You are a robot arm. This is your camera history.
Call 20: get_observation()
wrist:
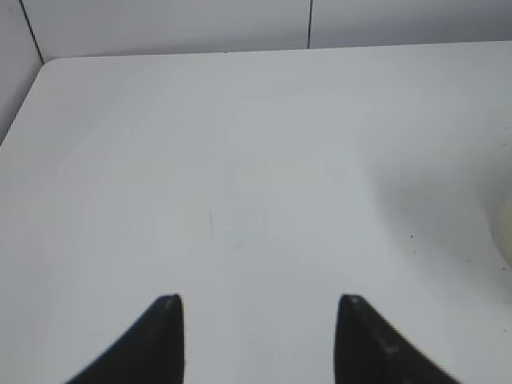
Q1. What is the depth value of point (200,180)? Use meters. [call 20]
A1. 0.526 m.

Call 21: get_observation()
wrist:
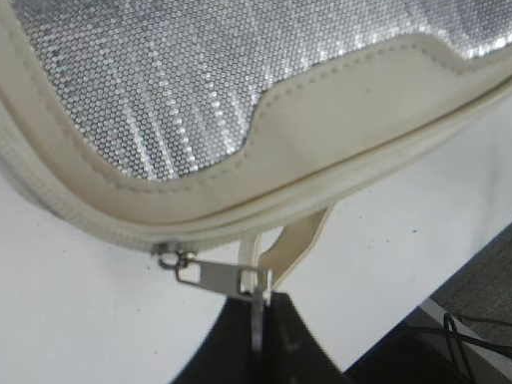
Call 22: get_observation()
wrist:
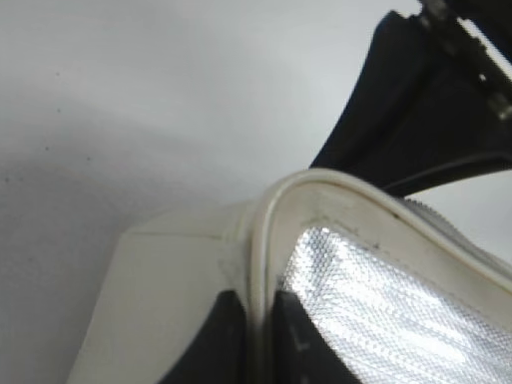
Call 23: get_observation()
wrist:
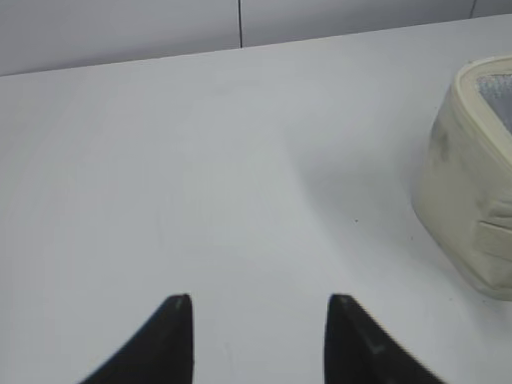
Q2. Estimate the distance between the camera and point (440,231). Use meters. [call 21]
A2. 0.301 m.

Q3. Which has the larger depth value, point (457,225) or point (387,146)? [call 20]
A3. Point (387,146).

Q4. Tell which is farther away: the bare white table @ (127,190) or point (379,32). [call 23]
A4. Point (379,32).

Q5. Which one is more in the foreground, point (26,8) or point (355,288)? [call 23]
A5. Point (355,288).

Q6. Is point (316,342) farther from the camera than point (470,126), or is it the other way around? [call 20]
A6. Point (470,126).

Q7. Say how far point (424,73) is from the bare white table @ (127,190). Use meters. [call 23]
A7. 0.416 m.

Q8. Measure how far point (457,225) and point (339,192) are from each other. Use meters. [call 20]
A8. 0.116 m.

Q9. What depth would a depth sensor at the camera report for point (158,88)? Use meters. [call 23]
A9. 0.657 m.

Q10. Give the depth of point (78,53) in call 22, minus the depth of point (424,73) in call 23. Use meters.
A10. -0.394 m.

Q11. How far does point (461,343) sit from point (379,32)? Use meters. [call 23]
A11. 0.503 m.

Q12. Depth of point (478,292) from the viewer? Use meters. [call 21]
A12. 1.293 m.

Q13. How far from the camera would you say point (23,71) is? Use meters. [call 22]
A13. 0.254 m.

